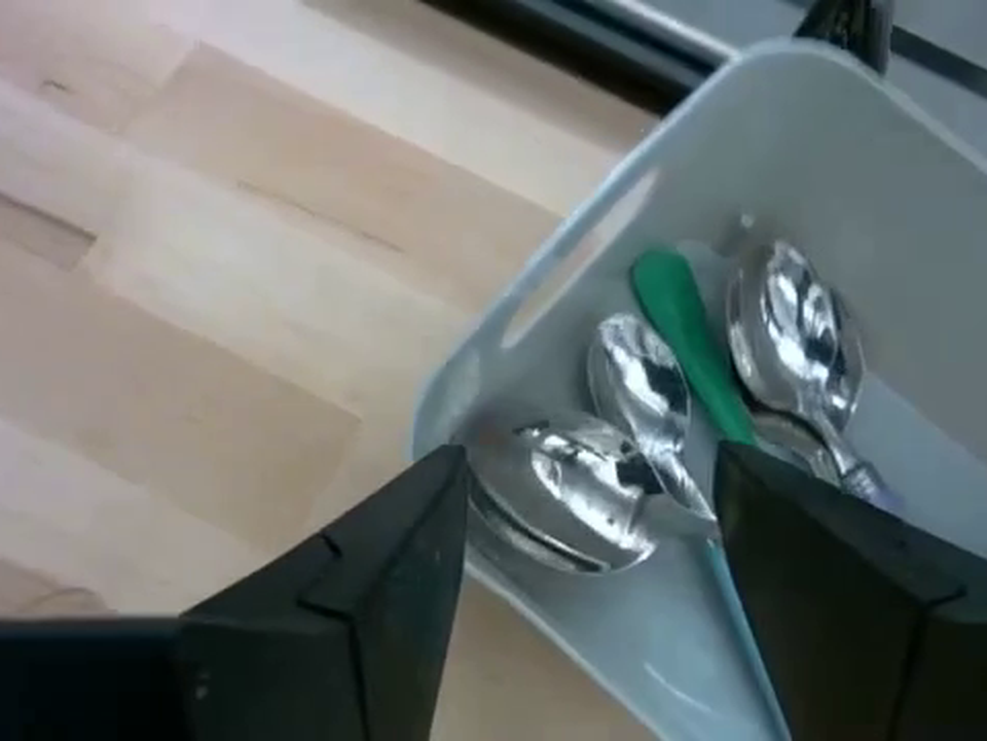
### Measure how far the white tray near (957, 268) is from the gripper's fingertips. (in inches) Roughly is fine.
approximately 5 inches

